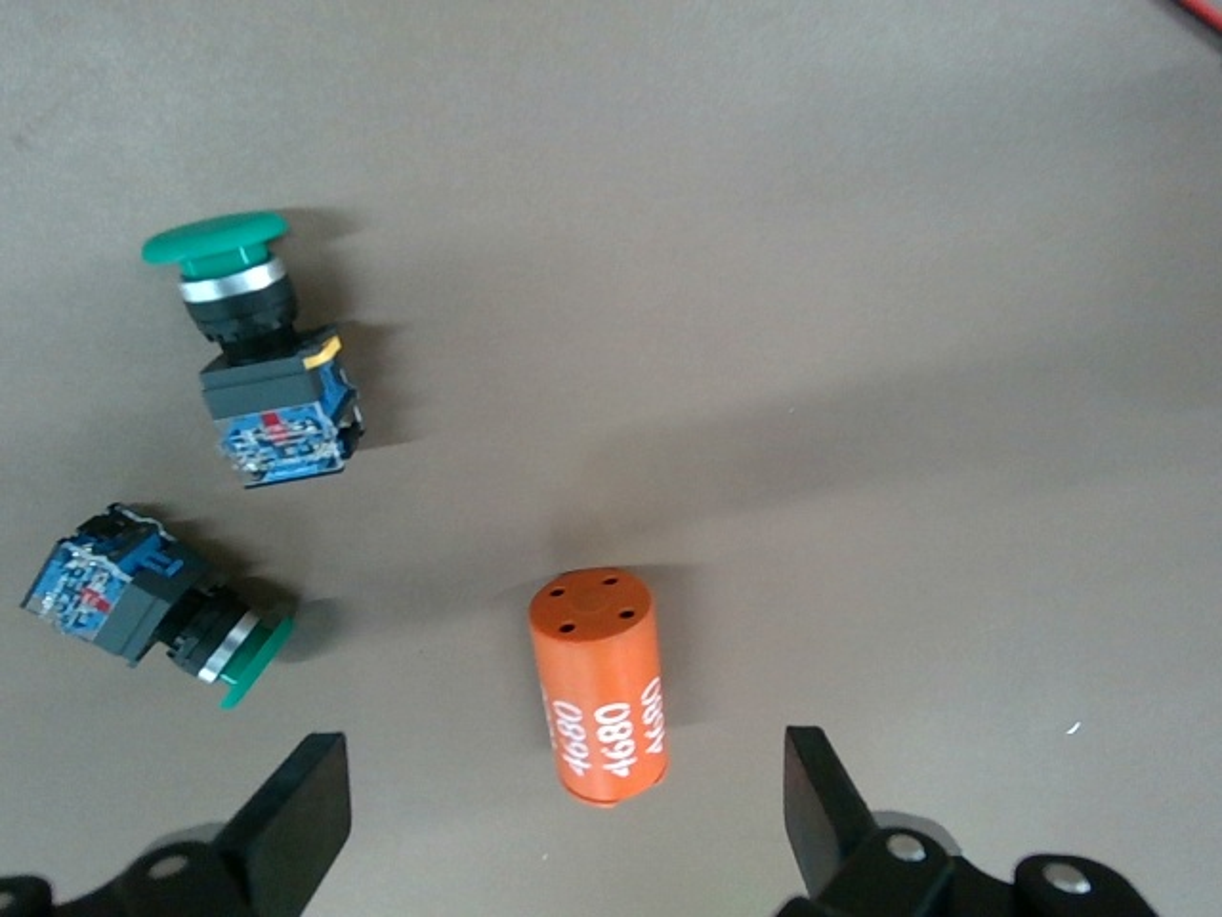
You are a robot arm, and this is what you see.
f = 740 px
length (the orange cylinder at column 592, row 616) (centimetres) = 8.7
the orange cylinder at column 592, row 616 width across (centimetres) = 4.2
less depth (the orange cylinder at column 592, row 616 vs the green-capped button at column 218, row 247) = green-capped button
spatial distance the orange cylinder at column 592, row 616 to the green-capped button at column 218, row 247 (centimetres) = 16.1
